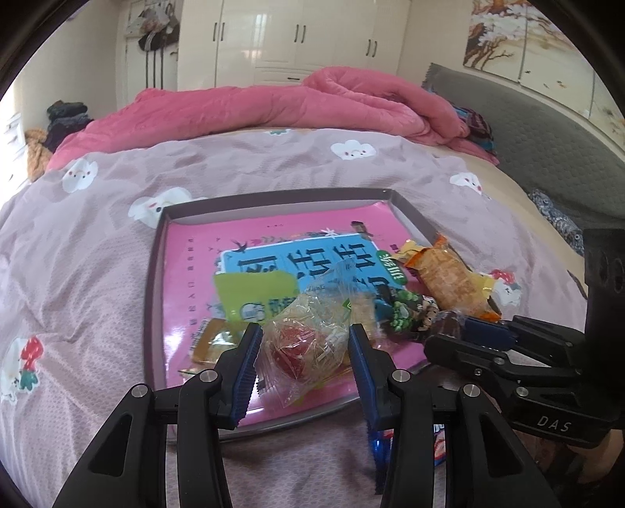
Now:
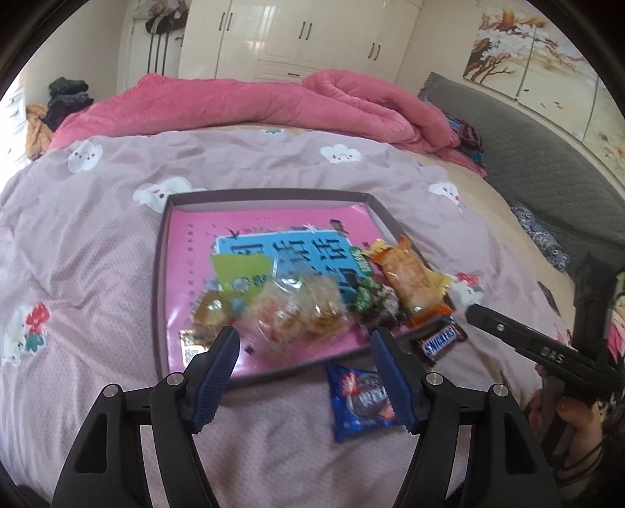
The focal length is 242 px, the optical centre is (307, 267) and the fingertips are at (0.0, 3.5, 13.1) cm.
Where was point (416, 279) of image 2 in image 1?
[458, 283]
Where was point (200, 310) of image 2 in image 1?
[202, 345]
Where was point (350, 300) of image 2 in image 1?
[384, 317]
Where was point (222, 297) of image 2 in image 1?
[229, 328]
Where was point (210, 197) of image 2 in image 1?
[212, 206]
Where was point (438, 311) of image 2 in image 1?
[485, 319]
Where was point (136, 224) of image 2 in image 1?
[129, 243]
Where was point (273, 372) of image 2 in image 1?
[297, 417]
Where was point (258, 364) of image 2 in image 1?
[278, 406]
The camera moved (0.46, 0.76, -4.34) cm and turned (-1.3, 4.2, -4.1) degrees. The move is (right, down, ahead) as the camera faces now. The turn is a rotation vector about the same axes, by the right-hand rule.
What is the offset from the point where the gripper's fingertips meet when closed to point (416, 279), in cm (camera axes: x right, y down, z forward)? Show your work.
In image 1: (458, 283)
Lens distortion: too large to triangulate
Estimated depth ≈ 23.5 cm
Right of the camera ≈ 11.4 cm
Down from the camera ≈ 1.2 cm
Offset = (right, down, depth) − fingertips = (11.4, 1.2, 23.5) − (0.0, 3.5, 13.1) = (11.4, -2.3, 10.4) cm
Is that point where the fingertips would close? no
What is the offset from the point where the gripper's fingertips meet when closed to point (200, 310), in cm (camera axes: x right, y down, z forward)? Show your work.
In image 1: (202, 345)
Lens distortion: too large to triangulate
Estimated depth ≈ 17.5 cm
Right of the camera ≈ -8.4 cm
Down from the camera ≈ 3.4 cm
Offset = (right, down, depth) − fingertips = (-8.4, 3.4, 17.5) − (0.0, 3.5, 13.1) = (-8.4, -0.1, 4.4) cm
Is that point where the fingertips would close? no
